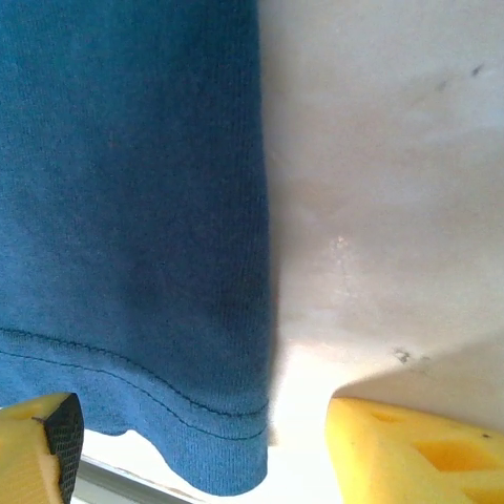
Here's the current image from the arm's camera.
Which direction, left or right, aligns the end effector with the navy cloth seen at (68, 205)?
Left
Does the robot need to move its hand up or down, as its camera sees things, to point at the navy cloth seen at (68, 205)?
Up
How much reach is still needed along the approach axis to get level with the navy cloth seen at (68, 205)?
1.3 cm
